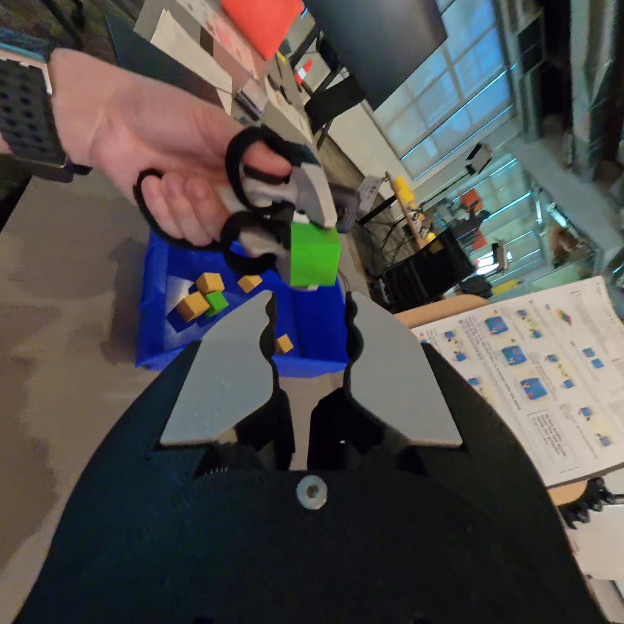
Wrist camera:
What's the camera's distance to pixel [604, 66], in inches?
=> About 104.4 in.
distance from camera to pixel [568, 439], in inches?
=> About 15.8 in.
Estimate how far from the lens pixel [191, 290] is. Answer in inches.
=> About 14.4 in.
Please report the distance between the lens and pixel [123, 199]. Answer in inches.
=> About 13.9 in.
Report the depth value at pixel [472, 29]. Answer in inches.
=> About 155.1 in.
distance camera pixel [439, 331]
Answer in inches.
=> About 19.2 in.
